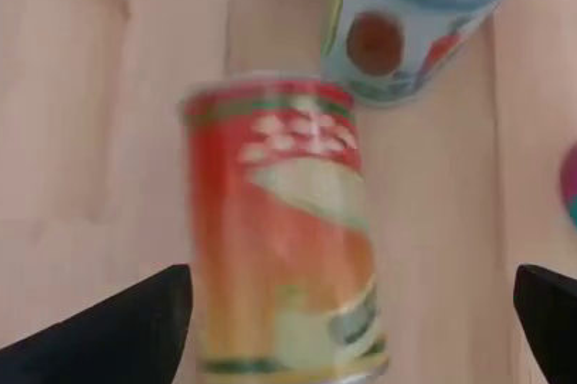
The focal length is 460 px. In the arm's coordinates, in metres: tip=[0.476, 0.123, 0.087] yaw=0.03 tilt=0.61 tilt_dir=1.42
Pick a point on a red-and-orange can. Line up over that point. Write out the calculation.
Red-and-orange can: at (282, 234)
Where the gripper would land: (340, 287)
Gap right in the picture ~ -0.018 m
Gap up in the picture ~ 0.016 m
Picture right, in the arm's axes = (cos(yaw), sin(yaw)) = (cos(0.03), sin(0.03)) = (1.000, 0.030)
Picture up, in the arm's axes = (-sin(yaw), cos(yaw)) = (-0.030, 1.000)
Move = gap right * picture right + gap up * picture up = -0.018 * (1.000, 0.030) + 0.016 * (-0.030, 1.000) = (-0.018, 0.015) m
Goal = tip + move = (0.476, 0.123) + (-0.018, 0.015) = (0.458, 0.138) m
Distance to move = sqrt((-0.018)**2 + 0.015**2) = 0.023 m
Already lined up (within 0.02 m)? 0.023 >= 0.02, so no
